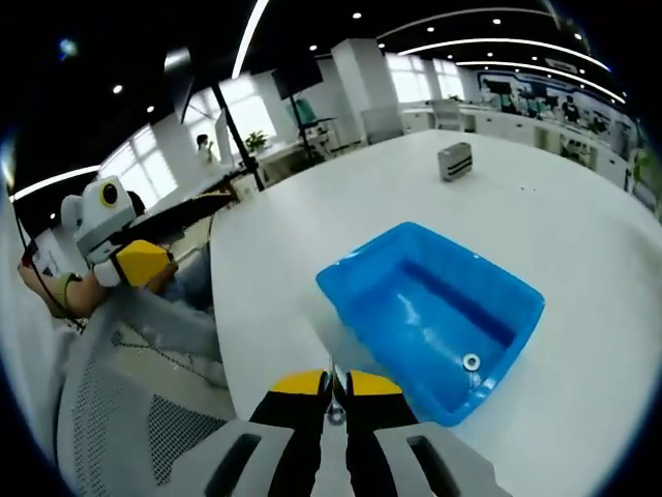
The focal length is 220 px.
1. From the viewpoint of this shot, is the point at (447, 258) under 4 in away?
No
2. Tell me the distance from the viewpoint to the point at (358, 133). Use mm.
4045 mm
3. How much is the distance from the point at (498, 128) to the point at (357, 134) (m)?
3.154 m
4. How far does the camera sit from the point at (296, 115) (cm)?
147.6 cm
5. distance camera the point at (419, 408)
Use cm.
13.0 cm
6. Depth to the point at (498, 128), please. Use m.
1.502 m
